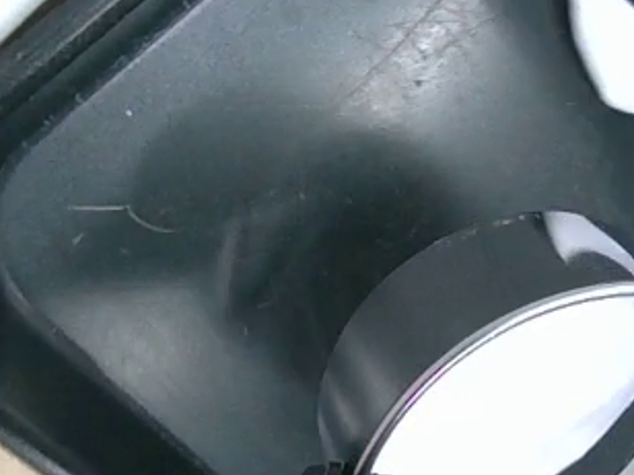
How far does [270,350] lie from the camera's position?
0.196 metres

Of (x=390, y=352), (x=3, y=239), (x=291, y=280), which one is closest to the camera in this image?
(x=390, y=352)

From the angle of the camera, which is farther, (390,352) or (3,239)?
(3,239)

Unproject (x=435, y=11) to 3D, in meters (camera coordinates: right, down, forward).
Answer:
(0.025, -0.046, 0.186)

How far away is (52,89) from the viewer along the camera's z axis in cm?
16.2

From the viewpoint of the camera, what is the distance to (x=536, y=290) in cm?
12.7

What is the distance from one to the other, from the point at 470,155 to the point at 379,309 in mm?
66

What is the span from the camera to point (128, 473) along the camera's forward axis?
17.4 cm

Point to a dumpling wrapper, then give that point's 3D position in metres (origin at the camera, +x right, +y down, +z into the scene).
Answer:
[521,441], at (0.037, 0.036, 0.152)

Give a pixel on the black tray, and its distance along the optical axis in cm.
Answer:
[130,192], 17.6 cm

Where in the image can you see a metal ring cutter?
(571, 459)

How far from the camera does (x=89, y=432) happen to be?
0.172 m

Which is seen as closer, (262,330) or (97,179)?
(97,179)

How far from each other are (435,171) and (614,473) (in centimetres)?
7.6

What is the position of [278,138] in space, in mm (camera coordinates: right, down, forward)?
(-7, -19, 183)

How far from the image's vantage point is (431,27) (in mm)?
187

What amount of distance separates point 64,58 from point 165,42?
0.099 feet

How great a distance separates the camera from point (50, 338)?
178 mm

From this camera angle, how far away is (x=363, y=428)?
0.130 meters

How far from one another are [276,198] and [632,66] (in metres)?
0.086
